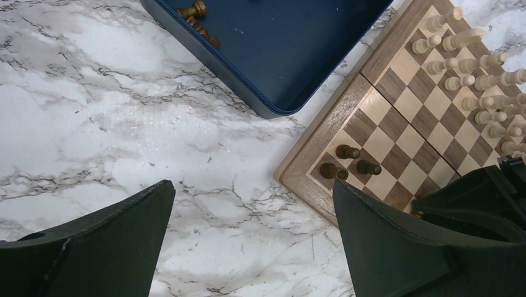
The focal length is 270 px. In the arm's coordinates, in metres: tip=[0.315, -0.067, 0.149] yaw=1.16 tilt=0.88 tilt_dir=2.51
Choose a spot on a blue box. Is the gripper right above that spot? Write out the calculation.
Blue box: pixel (287, 38)
Where the gripper would land: (224, 167)
Error right in the picture ~ 0.067 m
Error up in the picture ~ 0.137 m
Picture right, in the arm's axes = (cos(yaw), sin(yaw)) = (cos(1.16), sin(1.16)) = (0.399, 0.917)
Picture up, in the arm's axes = (-sin(yaw), cos(yaw)) = (-0.917, 0.399)
Move = error right * picture right + error up * picture up = 0.067 * (0.399, 0.917) + 0.137 * (-0.917, 0.399) = (-0.099, 0.116) m
Goal = tip + move = (0.315, -0.067) + (-0.099, 0.116) = (0.216, 0.049) m
Distance to move = sqrt((-0.099)**2 + 0.116**2) = 0.153 m
Lined up (within 0.02 m)? 0.153 >= 0.02, so no
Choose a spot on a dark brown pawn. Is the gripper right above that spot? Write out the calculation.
Dark brown pawn: pixel (337, 171)
Where the gripper would land: (224, 167)
Error right in the picture ~ 0.103 m
Error up in the picture ~ -0.003 m
Picture right, in the arm's axes = (cos(yaw), sin(yaw)) = (cos(1.16), sin(1.16)) = (0.399, 0.917)
Picture up, in the arm's axes = (-sin(yaw), cos(yaw)) = (-0.917, 0.399)
Move = error right * picture right + error up * picture up = 0.103 * (0.399, 0.917) + (-0.003) * (-0.917, 0.399) = (0.044, 0.093) m
Goal = tip + move = (0.315, -0.067) + (0.044, 0.093) = (0.359, 0.026) m
Distance to move = sqrt(0.044**2 + 0.093**2) = 0.103 m
Lined up (within 0.02 m)? 0.103 >= 0.02, so no
